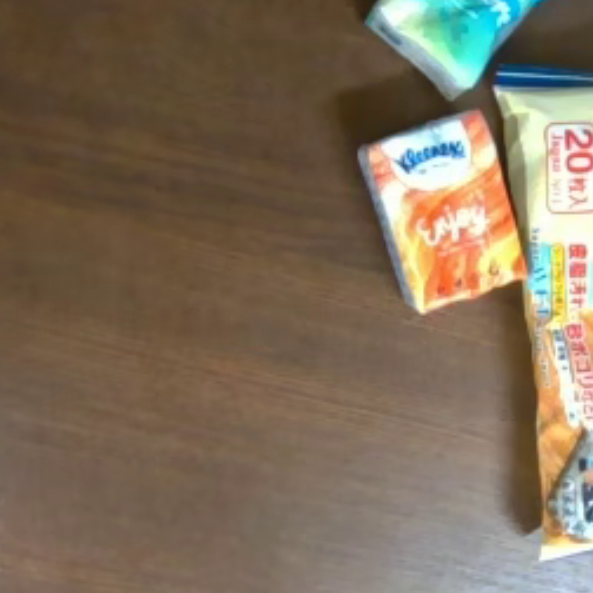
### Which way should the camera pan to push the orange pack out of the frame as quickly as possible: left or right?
left

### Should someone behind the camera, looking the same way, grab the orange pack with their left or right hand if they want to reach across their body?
left

